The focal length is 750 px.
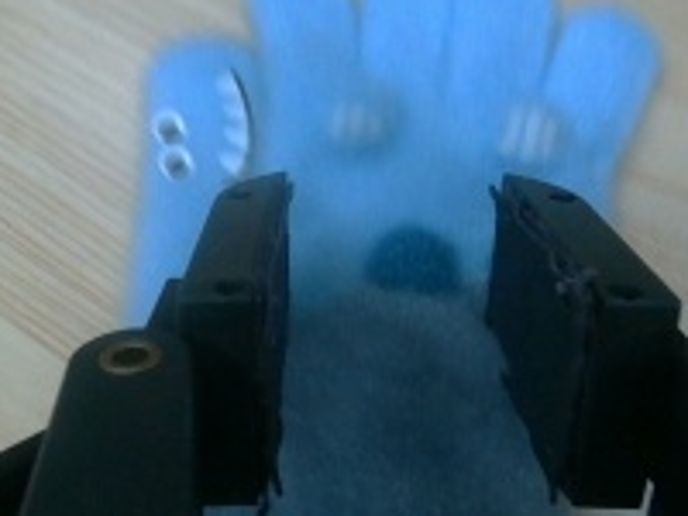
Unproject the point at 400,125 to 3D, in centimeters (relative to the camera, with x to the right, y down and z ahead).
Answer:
(0.9, -2.2, 12.0)

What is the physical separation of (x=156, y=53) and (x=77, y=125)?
0.067 feet

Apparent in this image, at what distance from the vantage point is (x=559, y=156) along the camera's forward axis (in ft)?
0.39

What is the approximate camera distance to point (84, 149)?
0.13 m

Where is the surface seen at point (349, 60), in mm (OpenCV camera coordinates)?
(1, -34, 126)

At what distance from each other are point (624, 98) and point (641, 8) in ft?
0.09

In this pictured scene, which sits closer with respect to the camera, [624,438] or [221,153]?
[624,438]

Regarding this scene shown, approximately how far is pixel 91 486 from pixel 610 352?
0.05 meters

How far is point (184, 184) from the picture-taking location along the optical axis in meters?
0.12

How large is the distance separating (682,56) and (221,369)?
11.4 cm

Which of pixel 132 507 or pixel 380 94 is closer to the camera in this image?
pixel 132 507

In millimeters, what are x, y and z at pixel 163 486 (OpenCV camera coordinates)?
(-13, 16, 55)

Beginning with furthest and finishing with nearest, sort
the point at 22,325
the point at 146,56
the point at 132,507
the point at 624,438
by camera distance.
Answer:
1. the point at 146,56
2. the point at 22,325
3. the point at 624,438
4. the point at 132,507

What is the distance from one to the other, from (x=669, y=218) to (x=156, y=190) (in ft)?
0.28

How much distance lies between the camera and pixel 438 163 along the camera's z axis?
0.12 metres

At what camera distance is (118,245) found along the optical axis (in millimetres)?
122

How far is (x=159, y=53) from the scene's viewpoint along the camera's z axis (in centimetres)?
13.7

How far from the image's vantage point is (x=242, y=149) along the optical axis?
120 mm

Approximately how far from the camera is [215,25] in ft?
0.46

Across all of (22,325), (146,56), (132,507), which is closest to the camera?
(132,507)

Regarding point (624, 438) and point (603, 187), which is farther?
point (603, 187)

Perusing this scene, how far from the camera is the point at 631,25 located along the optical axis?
13.6 centimetres

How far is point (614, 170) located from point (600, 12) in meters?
0.03
